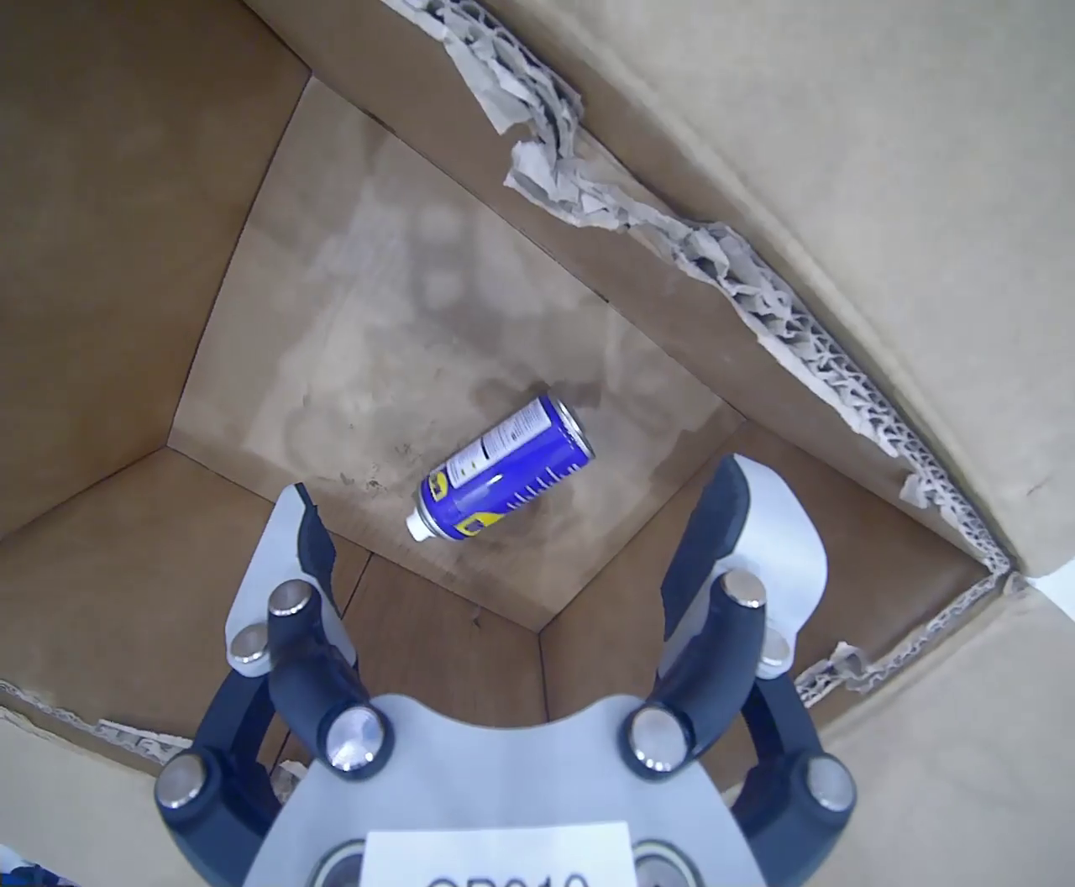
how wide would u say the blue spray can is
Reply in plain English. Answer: Close to 1.8 inches.
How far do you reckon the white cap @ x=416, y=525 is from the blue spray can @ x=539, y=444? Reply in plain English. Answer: Around 3.6 inches, point to point.
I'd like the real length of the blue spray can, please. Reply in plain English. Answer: My estimate is 4.7 inches.
